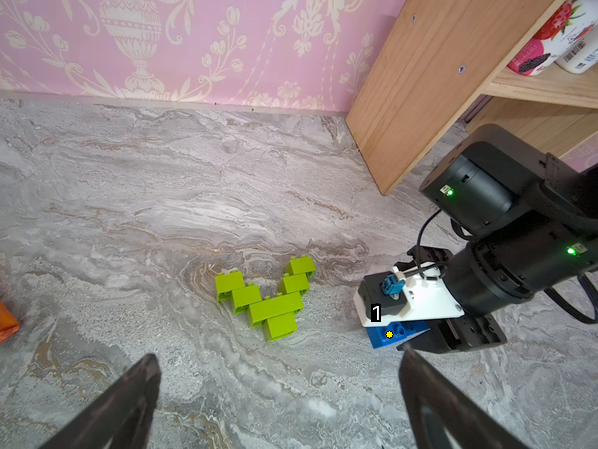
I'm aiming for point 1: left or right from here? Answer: Right, that's it.
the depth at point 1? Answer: About 27.7 cm from the camera.
